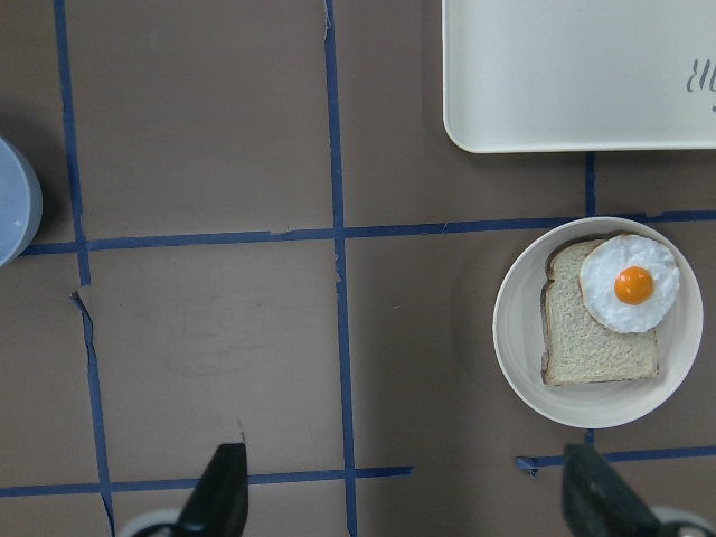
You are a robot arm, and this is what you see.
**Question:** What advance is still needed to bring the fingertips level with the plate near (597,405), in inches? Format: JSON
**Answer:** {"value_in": 13.1}

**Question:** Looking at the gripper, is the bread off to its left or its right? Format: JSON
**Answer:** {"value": "right"}

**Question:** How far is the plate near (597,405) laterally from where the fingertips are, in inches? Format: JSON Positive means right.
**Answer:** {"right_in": 8.4}

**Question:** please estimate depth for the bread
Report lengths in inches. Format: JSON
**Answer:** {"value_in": 19.2}

